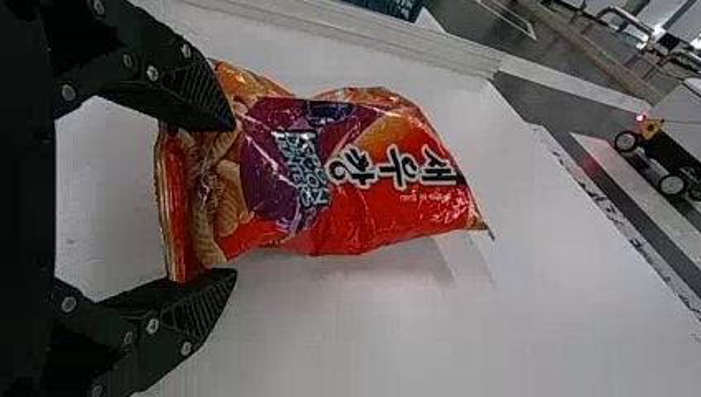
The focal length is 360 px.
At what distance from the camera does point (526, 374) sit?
230 millimetres

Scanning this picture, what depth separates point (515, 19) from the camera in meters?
5.67

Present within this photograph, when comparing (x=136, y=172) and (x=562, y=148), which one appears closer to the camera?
(x=136, y=172)

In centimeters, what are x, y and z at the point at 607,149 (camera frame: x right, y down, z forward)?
(217.8, -41.0, 308.5)

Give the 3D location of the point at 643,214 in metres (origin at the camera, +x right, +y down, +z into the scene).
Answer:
(1.983, 0.119, 2.451)

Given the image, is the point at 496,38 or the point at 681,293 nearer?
the point at 681,293

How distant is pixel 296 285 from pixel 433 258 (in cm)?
11.1

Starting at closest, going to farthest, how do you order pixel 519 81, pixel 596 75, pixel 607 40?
pixel 519 81
pixel 596 75
pixel 607 40

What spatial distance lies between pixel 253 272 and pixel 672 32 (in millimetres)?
13744

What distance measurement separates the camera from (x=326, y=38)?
457 millimetres

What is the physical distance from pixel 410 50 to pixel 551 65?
4784mm

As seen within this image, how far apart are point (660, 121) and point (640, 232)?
1.30 metres

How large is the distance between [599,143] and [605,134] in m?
0.37

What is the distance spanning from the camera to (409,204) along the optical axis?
21.8cm

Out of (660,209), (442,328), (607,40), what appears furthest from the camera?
(607,40)

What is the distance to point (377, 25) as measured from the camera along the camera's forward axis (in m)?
0.48

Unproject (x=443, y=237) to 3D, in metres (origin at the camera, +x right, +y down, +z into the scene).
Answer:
(0.071, 0.033, 0.291)

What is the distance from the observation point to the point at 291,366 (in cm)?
17.9

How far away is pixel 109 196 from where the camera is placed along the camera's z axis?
196 millimetres

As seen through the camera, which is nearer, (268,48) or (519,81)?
(268,48)

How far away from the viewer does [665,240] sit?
2.30 m

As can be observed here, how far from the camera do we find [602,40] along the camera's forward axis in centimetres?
680.5

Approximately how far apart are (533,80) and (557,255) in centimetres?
389.6
